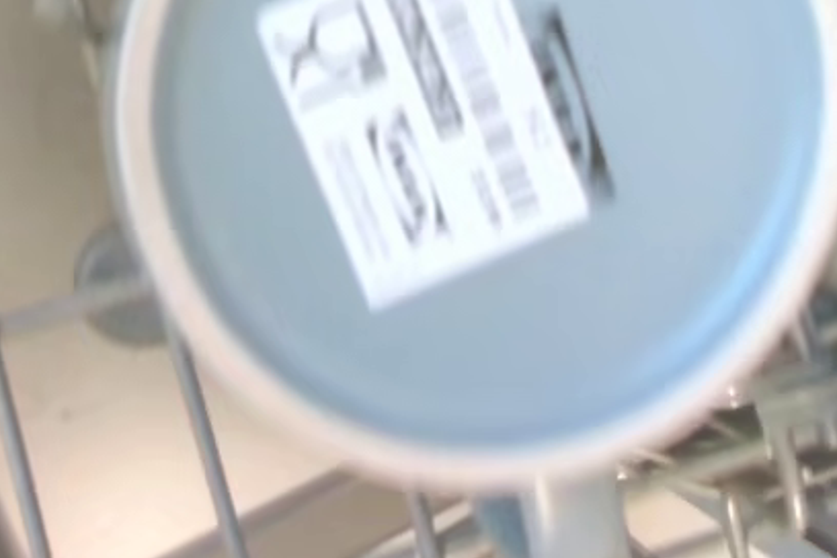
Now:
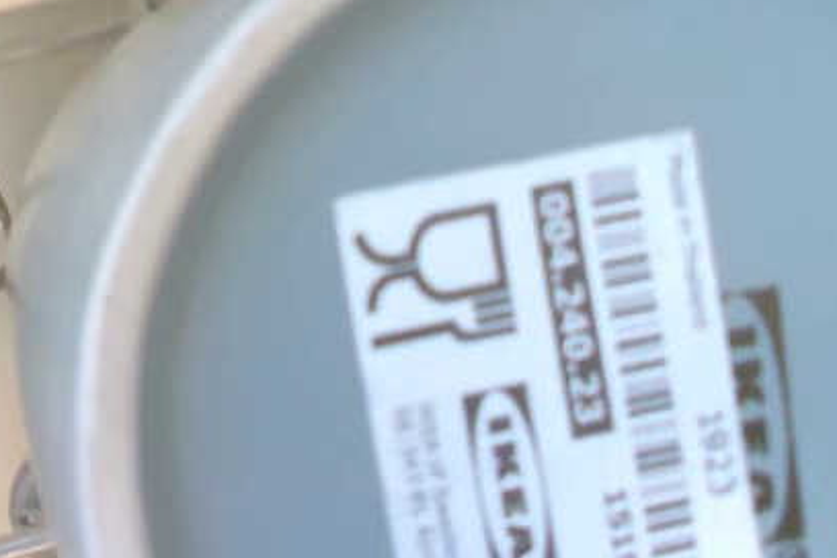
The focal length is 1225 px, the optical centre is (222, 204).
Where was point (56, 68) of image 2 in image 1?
out of view
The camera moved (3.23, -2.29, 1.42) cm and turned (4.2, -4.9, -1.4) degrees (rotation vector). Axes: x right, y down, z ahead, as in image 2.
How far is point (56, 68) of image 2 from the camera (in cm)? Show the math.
Match in image 1: out of view, so can't triangulate
Depth ≈ 48.5 cm
